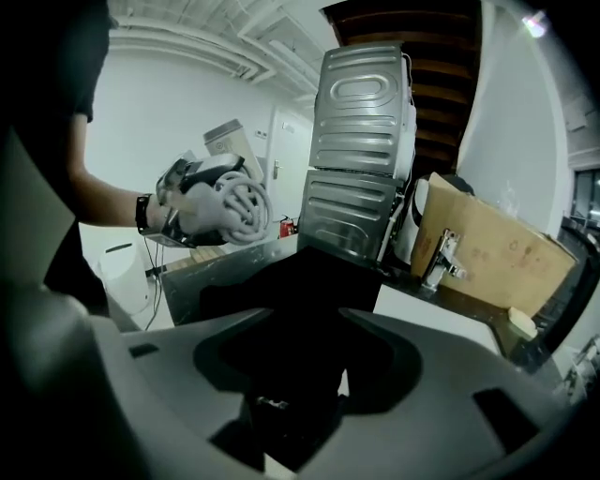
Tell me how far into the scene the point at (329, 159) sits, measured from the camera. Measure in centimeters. 69 cm
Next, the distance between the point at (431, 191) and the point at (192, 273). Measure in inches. 36 in
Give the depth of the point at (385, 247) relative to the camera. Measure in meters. 0.65 m
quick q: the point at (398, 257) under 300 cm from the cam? yes
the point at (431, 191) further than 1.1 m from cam no
